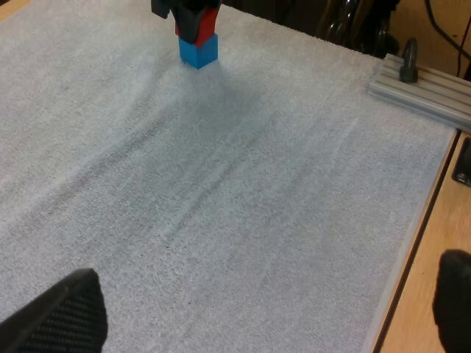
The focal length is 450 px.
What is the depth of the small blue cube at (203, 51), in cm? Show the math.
Physical size ~ 5.5 cm
Edge pixels: (180, 54), (217, 50)
Apparent size = sqrt((217 - 180)**2 + (54 - 50)**2) = 37 px
Distance = focal length * physical size / apparent size = 450 * 5.5 / 37 = 66.9 cm
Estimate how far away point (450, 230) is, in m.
0.482
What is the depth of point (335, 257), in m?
0.462
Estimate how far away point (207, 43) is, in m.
0.649
